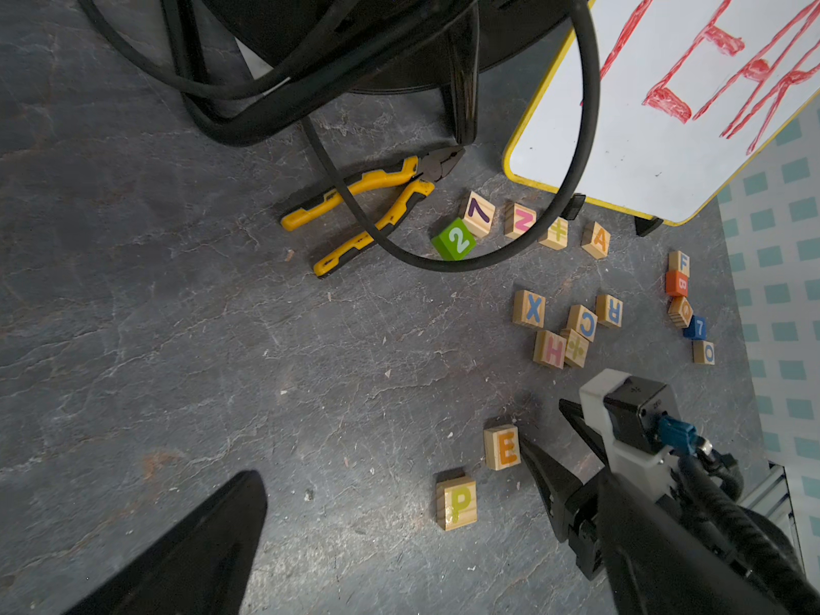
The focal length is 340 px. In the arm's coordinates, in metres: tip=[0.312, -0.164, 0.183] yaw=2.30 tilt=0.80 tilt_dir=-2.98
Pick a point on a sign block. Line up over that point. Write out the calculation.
Sign block: pixel (480, 210)
Going straight down, the gripper lands at: (311, 417)
Gap right in the picture ≈ 0.139 m
Gap up in the picture ≈ 0.166 m
Picture right, in the arm's axes = (cos(yaw), sin(yaw)) = (cos(2.30), sin(2.30)) = (-0.666, 0.746)
Picture up, in the arm's axes = (-sin(yaw), cos(yaw)) = (-0.746, -0.666)
Move = gap right · picture right + gap up · picture up = 0.139 · (-0.666, 0.746) + 0.166 · (-0.746, -0.666) = (-0.216, -0.007) m
Goal = tip + move = (0.312, -0.164) + (-0.216, -0.007) = (0.096, -0.171) m
Distance to move = √((-0.216)² + (-0.007)²) = 0.216 m
Lined up before moving (within 0.02 m)? 0.216 ≥ 0.02, so no
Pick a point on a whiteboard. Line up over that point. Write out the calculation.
Whiteboard: pixel (712, 69)
Going straight down, the gripper lands at: (311, 417)
Gap right in the picture ≈ 0.309 m
Gap up in the picture ≈ 0.280 m
Picture right, in the arm's axes = (cos(yaw), sin(yaw)) = (cos(2.30), sin(2.30)) = (-0.666, 0.746)
Picture up, in the arm's axes = (-sin(yaw), cos(yaw)) = (-0.746, -0.666)
Move = gap right · picture right + gap up · picture up = 0.309 · (-0.666, 0.746) + 0.280 · (-0.746, -0.666) = (-0.415, 0.044) m
Goal = tip + move = (0.312, -0.164) + (-0.415, 0.044) = (-0.103, -0.120) m
Distance to move = √((-0.415)² + 0.044²) = 0.417 m
Lined up before moving (within 0.02 m)? 0.417 ≥ 0.02, so no
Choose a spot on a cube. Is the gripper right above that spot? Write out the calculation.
Cube: pixel (452, 242)
Going straight down, the gripper lands at: (311, 417)
Gap right in the picture ≈ 0.109 m
Gap up in the picture ≈ 0.132 m
Picture right, in the arm's axes = (cos(yaw), sin(yaw)) = (cos(2.30), sin(2.30)) = (-0.666, 0.746)
Picture up, in the arm's axes = (-sin(yaw), cos(yaw)) = (-0.746, -0.666)
Move = gap right · picture right + gap up · picture up = 0.109 · (-0.666, 0.746) + 0.132 · (-0.746, -0.666) = (-0.171, -0.007) m
Goal = tip + move = (0.312, -0.164) + (-0.171, -0.007) = (0.141, -0.171) m
Distance to move = √((-0.171)² + (-0.007)²) = 0.171 m
Lined up (within 0.02 m)? 0.171 ≥ 0.02, so no
